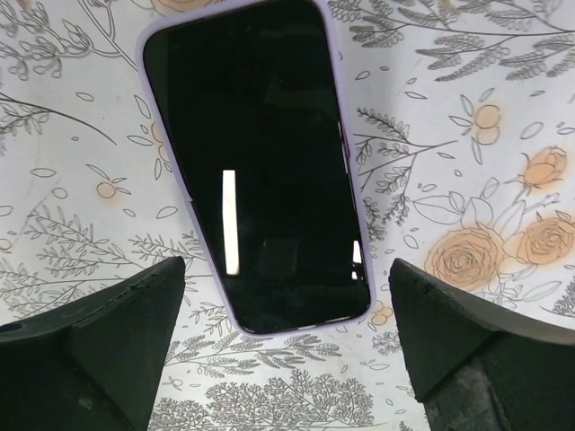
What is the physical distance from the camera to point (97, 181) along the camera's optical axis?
162mm

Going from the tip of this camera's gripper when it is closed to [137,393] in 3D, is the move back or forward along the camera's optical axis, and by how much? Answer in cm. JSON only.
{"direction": "back", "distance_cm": 4.6}

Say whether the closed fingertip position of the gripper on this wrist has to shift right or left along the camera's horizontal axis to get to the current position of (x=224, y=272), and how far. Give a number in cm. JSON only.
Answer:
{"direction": "left", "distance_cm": 3.0}

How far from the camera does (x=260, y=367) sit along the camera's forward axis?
0.209 metres

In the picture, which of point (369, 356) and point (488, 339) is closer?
point (488, 339)

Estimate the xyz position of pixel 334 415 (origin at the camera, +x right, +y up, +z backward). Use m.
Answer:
(0.030, -0.128, -0.226)

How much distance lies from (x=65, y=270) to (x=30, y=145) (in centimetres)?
6.6

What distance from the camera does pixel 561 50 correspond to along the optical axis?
139 millimetres

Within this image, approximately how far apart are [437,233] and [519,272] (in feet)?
0.171

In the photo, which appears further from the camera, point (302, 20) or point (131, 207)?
point (131, 207)

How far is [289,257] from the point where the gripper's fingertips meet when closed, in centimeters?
1.7

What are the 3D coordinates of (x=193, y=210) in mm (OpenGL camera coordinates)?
(-45, 4, -166)

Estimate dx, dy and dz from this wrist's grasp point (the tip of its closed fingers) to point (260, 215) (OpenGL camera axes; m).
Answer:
(-0.011, 0.021, -0.009)

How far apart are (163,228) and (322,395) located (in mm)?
142

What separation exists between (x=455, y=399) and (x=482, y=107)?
0.117 metres

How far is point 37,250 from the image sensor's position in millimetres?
178

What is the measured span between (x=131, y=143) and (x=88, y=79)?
3.0 cm

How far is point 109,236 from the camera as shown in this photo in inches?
6.85

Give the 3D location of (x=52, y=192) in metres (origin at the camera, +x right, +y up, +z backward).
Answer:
(-0.112, 0.012, -0.165)

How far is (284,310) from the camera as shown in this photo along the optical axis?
17.7cm

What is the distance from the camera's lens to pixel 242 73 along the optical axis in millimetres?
137

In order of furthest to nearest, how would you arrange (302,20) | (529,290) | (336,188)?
1. (529,290)
2. (336,188)
3. (302,20)

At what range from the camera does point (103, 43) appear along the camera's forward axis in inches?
5.46

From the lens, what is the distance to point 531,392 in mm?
62

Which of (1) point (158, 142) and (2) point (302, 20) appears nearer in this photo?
(2) point (302, 20)

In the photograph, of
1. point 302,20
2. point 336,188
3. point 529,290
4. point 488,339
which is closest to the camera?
point 488,339
